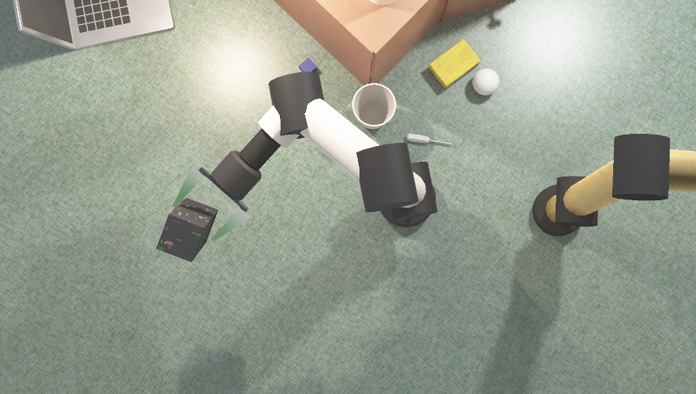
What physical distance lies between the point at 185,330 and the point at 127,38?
63.6 centimetres

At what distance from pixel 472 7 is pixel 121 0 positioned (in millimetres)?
753

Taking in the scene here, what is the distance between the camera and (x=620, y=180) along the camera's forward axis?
150.9cm

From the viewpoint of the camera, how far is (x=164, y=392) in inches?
84.12

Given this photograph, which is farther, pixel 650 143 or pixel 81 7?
pixel 81 7

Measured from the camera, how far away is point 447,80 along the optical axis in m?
2.176

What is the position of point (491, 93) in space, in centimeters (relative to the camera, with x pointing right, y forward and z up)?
(30.2, 217.4, 21.9)

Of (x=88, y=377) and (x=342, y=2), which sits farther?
(x=88, y=377)

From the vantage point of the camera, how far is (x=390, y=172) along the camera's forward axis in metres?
1.704

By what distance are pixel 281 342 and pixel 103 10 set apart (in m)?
0.808

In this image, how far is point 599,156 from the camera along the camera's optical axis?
219.4 cm

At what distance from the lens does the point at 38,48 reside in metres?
2.217

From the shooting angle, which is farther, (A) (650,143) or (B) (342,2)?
(B) (342,2)

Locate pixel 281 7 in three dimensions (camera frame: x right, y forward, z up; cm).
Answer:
(-14.3, 222.5, 40.9)

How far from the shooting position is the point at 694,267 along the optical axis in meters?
2.168

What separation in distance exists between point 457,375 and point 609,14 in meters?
0.843

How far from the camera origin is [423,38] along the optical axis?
7.291 ft
